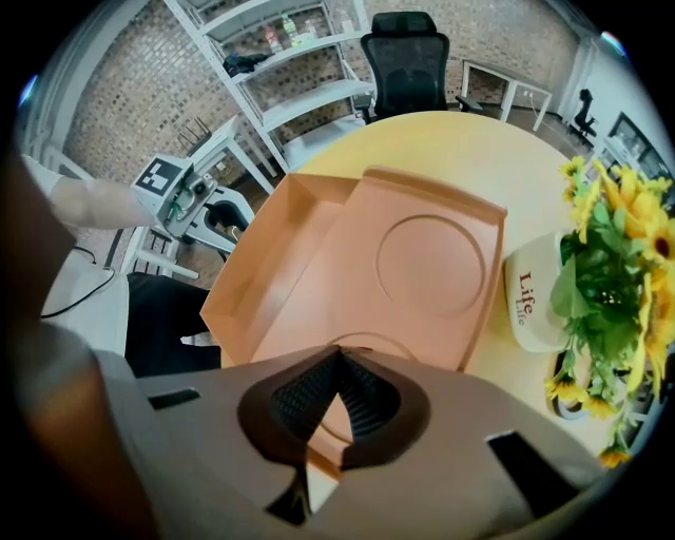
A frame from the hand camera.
The real-world distance between the spot at (321, 204) and the spot at (353, 136) is approximately twenty-one centimetres.
The real-world distance between the spot at (207, 166) and the spot at (225, 178) is approximately one hundred centimetres.
From where the picture was taken, the spot at (330, 137) is about one hundred twenty-seven centimetres away.
